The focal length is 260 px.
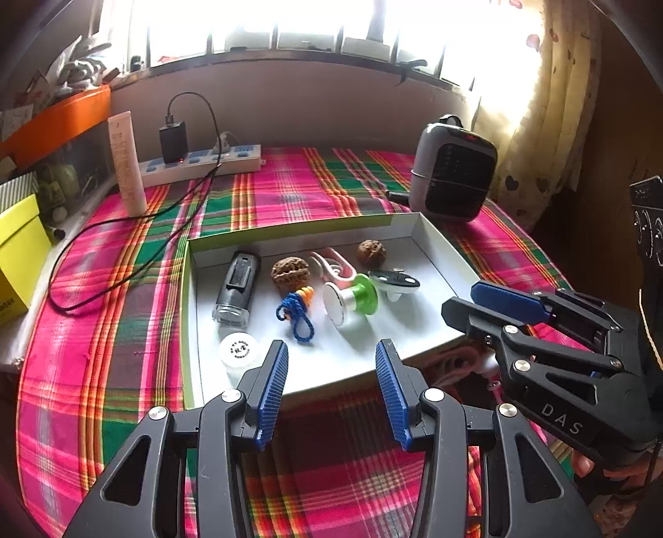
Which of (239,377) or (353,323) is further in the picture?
(353,323)

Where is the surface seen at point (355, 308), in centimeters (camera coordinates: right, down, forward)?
(1.8, 2.0, 18.6)

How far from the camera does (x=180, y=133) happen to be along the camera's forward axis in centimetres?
30.9

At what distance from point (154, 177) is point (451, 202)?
452 millimetres

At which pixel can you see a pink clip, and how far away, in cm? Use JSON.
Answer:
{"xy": [334, 265], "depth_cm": 22.0}

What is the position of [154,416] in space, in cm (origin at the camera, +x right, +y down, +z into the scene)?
(-5.7, 4.4, 6.0)

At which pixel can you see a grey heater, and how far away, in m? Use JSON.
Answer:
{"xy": [454, 180], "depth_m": 0.277}

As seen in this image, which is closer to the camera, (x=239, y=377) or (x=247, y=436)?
(x=247, y=436)

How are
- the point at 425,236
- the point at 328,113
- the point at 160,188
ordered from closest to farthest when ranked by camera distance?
1. the point at 425,236
2. the point at 160,188
3. the point at 328,113

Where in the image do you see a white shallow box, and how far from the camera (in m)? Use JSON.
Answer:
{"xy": [439, 248], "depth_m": 0.246}

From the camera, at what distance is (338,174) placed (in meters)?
0.393

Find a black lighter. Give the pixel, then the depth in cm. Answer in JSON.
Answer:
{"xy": [238, 286], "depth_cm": 18.0}

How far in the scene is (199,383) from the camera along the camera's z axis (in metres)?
0.144

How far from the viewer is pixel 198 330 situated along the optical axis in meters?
0.174

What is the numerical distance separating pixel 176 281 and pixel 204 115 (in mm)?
415

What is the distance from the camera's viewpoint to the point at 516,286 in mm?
256

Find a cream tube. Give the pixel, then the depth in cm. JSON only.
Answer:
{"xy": [126, 164], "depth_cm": 21.5}

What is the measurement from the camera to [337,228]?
0.241 meters

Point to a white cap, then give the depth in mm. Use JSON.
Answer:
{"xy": [240, 350], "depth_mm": 150}

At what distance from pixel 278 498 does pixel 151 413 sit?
99 mm

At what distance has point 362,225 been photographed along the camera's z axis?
249 millimetres

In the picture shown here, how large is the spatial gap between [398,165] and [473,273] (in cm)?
34.8

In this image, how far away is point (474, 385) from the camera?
0.555 ft
